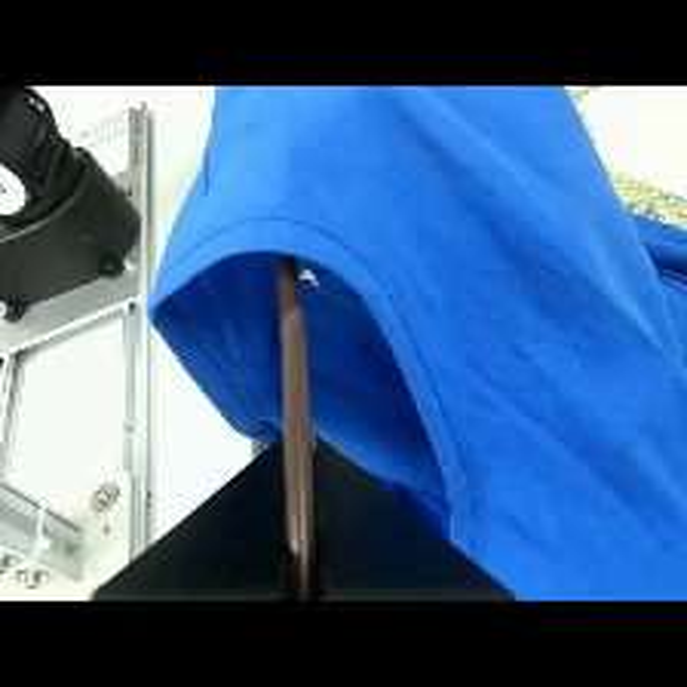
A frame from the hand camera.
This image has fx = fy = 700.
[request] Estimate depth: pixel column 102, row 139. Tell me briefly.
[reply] In camera coordinates, pixel column 102, row 139 has a depth of 749 mm.
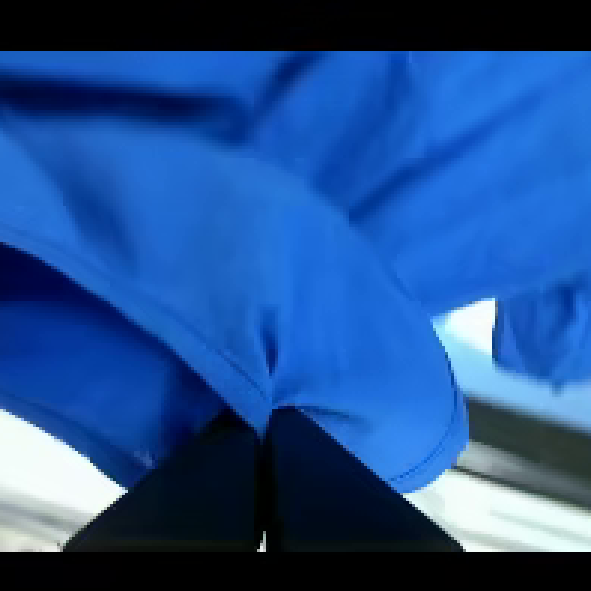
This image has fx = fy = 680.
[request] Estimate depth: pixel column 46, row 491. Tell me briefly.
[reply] In camera coordinates, pixel column 46, row 491 has a depth of 477 mm.
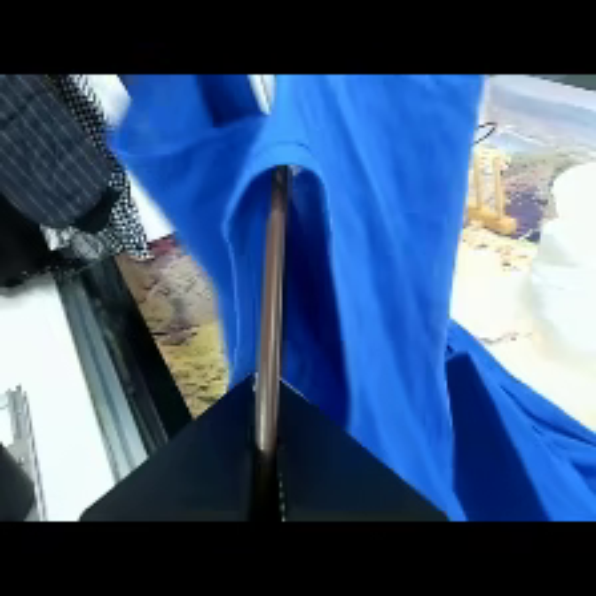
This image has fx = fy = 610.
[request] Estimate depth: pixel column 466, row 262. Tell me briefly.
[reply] In camera coordinates, pixel column 466, row 262 has a depth of 784 mm.
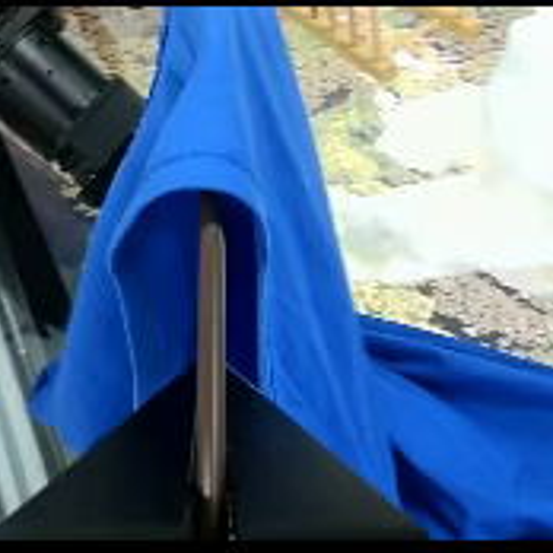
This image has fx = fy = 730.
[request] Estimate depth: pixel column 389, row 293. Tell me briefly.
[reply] In camera coordinates, pixel column 389, row 293 has a depth of 546 mm.
